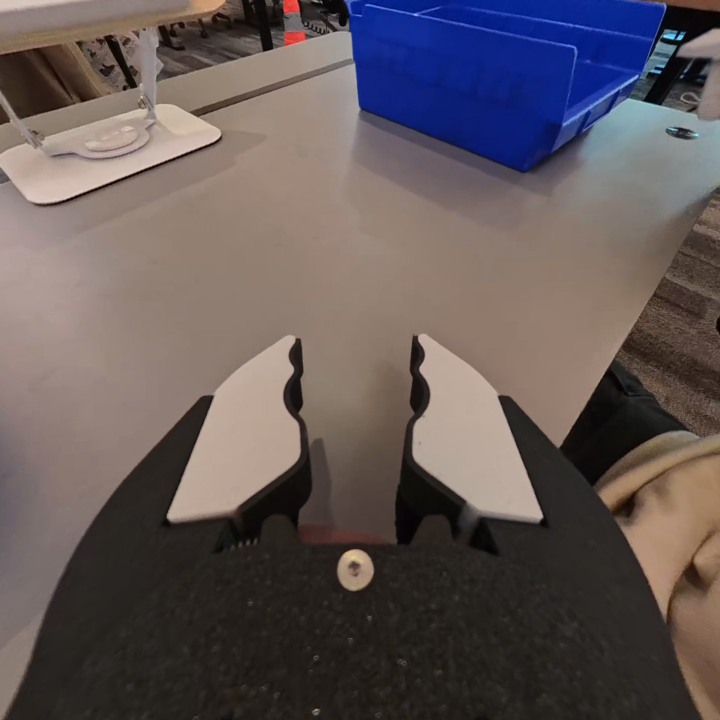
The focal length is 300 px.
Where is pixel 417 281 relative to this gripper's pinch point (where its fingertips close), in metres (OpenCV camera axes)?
(0.049, -0.055, 0.106)

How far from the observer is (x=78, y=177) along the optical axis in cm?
33.4

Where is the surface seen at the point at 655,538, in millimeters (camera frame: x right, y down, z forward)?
(221, 133, 225)

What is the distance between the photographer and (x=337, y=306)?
0.235m

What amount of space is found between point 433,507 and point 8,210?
0.485 m

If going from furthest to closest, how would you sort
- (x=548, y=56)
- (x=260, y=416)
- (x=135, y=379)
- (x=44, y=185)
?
(x=44, y=185) → (x=548, y=56) → (x=135, y=379) → (x=260, y=416)

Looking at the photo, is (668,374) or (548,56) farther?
(668,374)

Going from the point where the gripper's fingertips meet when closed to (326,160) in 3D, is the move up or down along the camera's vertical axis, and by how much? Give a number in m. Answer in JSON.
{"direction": "up", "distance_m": 0.228}

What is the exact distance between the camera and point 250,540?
0.066 meters

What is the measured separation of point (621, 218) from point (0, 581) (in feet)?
1.669

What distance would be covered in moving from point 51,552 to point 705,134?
0.742 m

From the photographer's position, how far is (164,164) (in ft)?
1.176

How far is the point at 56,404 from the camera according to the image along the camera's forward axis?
7.57 inches

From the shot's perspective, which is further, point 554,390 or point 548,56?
point 548,56

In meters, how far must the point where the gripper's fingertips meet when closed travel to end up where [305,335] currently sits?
0.086

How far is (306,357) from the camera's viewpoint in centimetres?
21.0

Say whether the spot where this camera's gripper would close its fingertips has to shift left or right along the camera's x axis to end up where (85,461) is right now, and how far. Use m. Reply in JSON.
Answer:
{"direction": "left", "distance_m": 0.156}

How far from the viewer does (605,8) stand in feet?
1.146

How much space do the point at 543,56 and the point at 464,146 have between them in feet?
0.367

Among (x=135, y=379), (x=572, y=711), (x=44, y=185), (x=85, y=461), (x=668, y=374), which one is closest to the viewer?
(x=572, y=711)

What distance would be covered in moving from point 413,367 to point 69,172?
0.464 meters

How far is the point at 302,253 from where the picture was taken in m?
0.269

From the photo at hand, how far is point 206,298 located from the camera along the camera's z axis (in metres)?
0.241

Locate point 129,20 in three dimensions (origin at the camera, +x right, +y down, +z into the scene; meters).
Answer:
(-0.200, -0.296, 0.263)

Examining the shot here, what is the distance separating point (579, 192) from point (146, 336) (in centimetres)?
42.6

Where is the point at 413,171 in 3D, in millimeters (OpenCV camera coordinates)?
(61, -214, 343)

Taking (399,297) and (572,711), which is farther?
(399,297)
